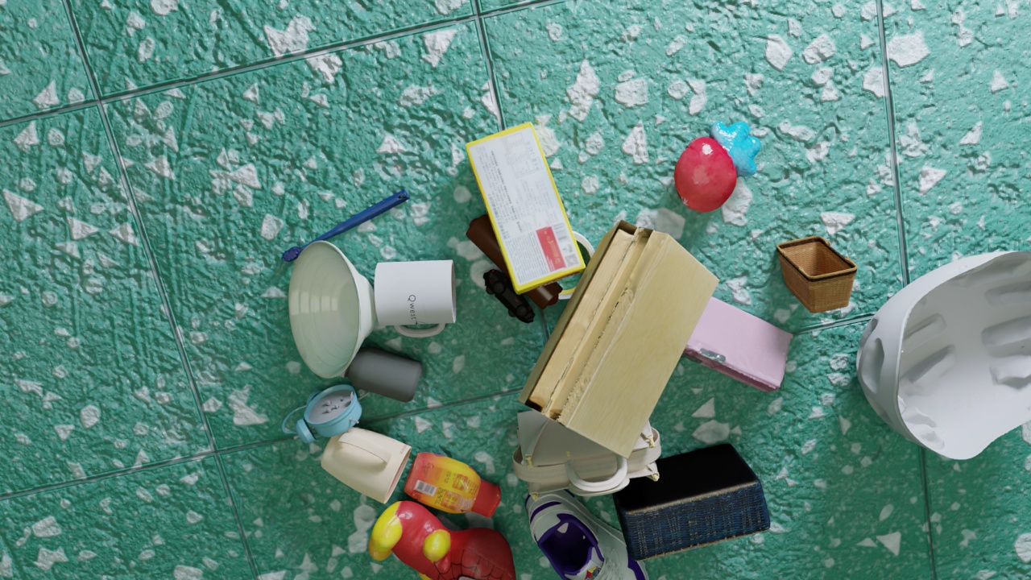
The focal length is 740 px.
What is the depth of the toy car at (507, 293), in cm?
99.5
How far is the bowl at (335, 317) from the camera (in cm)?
96.4
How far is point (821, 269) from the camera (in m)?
0.932
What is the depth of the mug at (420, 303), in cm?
98.2
